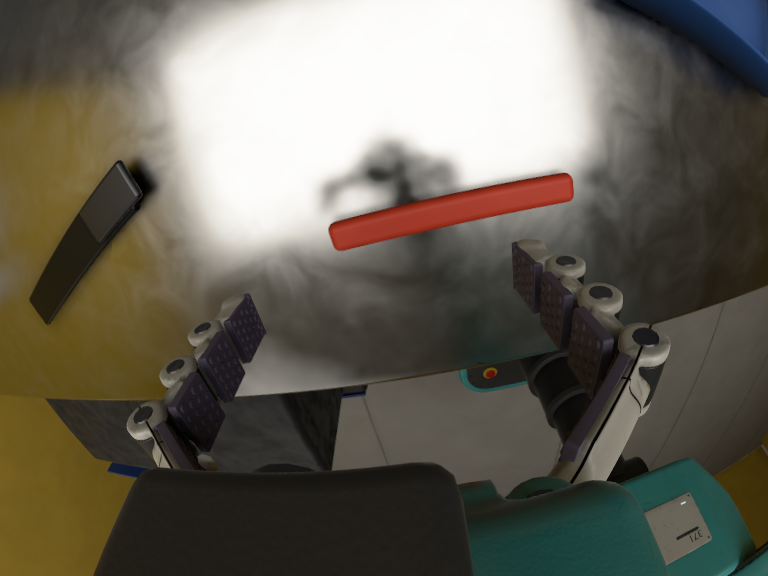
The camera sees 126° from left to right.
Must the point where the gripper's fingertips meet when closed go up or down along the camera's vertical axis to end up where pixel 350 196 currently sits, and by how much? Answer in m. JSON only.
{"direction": "up", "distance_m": 0.064}

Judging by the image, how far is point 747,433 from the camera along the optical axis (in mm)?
2022

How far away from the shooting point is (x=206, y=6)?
0.541 feet

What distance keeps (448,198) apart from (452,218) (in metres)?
0.01

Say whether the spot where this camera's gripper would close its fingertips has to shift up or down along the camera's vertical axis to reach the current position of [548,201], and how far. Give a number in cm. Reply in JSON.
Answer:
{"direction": "up", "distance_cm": 6.1}

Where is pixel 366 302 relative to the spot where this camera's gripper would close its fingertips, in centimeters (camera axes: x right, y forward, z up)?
(-1.3, 12.6, -1.1)

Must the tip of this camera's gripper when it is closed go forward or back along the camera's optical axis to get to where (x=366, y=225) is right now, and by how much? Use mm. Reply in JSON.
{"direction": "forward", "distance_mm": 82}

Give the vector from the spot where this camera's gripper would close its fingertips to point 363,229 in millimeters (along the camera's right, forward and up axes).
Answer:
(-13, 84, 40)

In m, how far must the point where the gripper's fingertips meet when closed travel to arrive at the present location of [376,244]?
0.11

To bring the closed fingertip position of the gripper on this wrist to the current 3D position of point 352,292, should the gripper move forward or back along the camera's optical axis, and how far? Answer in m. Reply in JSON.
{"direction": "forward", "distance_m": 0.122}

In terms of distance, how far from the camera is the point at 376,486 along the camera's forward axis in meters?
0.02

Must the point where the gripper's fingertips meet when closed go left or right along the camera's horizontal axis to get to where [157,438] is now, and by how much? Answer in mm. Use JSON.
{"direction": "left", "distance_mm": 62}

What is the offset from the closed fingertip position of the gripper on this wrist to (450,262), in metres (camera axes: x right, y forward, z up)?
(0.051, 0.108, 0.020)

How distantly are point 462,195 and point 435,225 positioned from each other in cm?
2.8

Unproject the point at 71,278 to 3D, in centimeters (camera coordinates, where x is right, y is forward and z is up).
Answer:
(-32.1, 25.6, 1.0)

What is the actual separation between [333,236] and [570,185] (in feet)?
0.56

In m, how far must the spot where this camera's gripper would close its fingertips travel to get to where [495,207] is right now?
0.12

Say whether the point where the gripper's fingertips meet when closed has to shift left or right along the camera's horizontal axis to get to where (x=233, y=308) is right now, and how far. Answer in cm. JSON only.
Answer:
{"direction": "left", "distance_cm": 6.2}

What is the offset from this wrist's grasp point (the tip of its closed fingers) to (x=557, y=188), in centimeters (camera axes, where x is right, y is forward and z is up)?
(12.2, 6.6, 7.0)

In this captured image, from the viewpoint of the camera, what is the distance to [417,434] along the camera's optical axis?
5.331 ft
